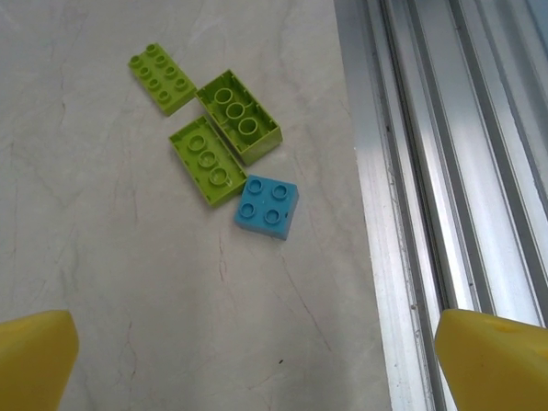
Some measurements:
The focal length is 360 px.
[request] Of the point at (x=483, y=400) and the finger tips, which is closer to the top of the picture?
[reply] The finger tips.
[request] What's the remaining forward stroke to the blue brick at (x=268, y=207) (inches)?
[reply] 5 in forward.
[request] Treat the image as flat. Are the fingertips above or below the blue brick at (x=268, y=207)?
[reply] Below.
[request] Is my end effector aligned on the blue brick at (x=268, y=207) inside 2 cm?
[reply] no
